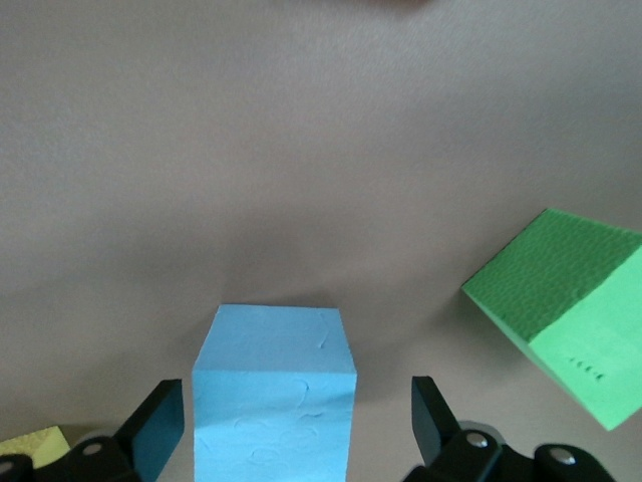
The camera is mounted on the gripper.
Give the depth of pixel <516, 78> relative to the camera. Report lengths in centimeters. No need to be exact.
Approx. 18 cm.
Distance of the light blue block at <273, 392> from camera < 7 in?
Yes.
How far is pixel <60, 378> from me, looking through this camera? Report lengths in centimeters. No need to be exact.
Approx. 20 cm.
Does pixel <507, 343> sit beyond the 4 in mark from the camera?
Yes.
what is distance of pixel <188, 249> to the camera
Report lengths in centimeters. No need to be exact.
Approx. 19 cm.
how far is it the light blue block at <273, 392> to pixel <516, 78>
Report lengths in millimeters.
Approx. 173 mm.
